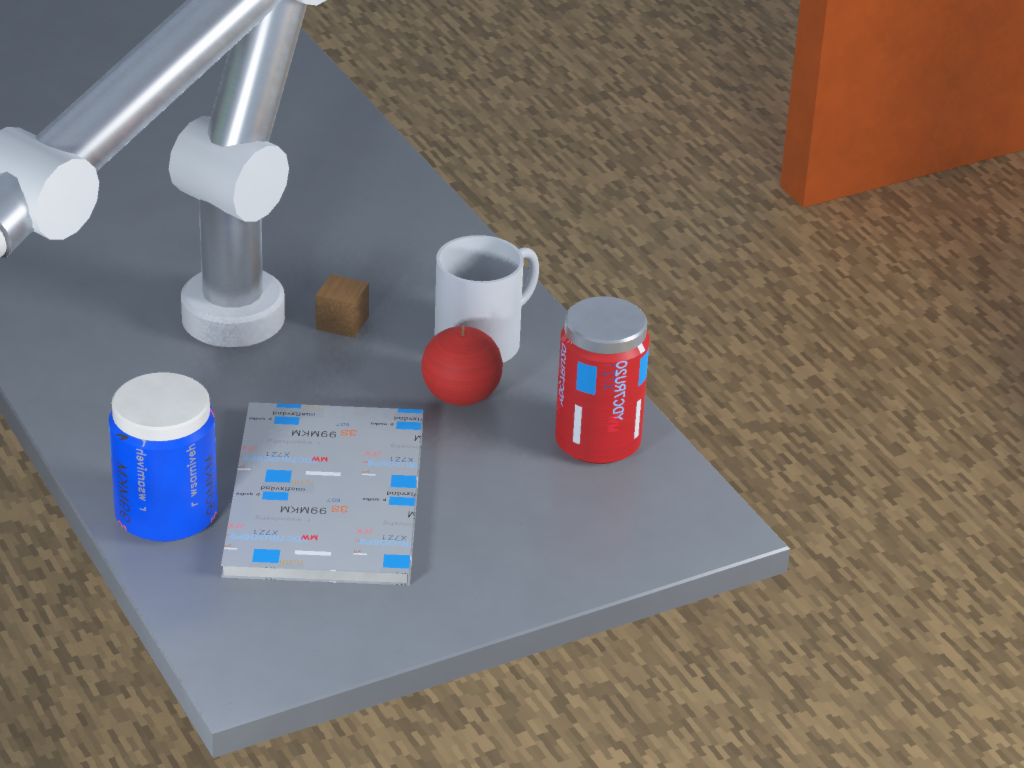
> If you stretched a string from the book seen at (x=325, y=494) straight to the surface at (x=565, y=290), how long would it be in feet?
roughly 6.0 ft
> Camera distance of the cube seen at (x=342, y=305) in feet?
roughly 8.4 ft
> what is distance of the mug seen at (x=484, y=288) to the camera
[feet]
roughly 8.2 ft
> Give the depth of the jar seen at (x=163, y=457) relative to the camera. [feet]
roughly 7.4 ft
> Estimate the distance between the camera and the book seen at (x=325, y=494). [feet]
roughly 7.7 ft
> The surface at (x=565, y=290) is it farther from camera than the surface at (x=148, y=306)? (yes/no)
yes
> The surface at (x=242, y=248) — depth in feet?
roughly 8.3 ft
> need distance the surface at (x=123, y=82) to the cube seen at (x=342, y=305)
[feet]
roughly 1.1 ft
